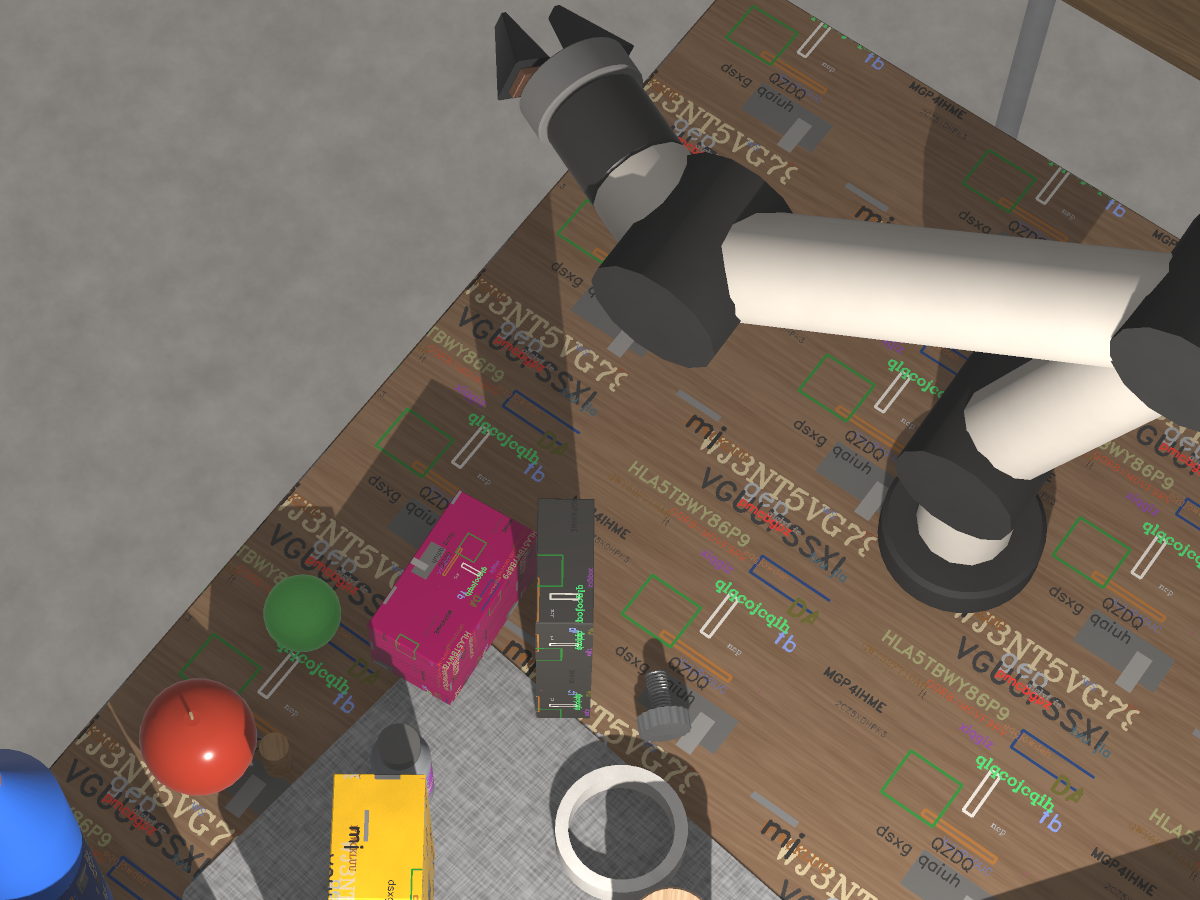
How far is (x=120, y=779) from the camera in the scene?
2034 millimetres

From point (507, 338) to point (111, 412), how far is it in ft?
3.656

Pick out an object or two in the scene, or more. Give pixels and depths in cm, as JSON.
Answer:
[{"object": "ball", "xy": [302, 613], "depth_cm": 203.3}, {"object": "box", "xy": [453, 597], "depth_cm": 201.9}]

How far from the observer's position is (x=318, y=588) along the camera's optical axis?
204.5 cm

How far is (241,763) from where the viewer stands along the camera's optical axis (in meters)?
1.990

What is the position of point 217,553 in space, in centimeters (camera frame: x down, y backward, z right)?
(11.5, -312.5, -42.6)

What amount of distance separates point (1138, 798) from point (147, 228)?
1646 millimetres

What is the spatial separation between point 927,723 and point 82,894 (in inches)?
24.52

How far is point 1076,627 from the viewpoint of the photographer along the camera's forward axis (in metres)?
2.098

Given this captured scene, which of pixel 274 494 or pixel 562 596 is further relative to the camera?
pixel 274 494

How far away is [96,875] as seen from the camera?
1.906 metres

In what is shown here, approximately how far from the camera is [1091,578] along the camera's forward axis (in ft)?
6.939

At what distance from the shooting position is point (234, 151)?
335.0cm

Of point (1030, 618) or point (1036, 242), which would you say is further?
point (1030, 618)

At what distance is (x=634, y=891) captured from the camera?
6.486ft

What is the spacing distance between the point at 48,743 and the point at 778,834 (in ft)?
4.053

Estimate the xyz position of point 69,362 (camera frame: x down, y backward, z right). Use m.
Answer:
(-0.100, -3.225, -0.609)
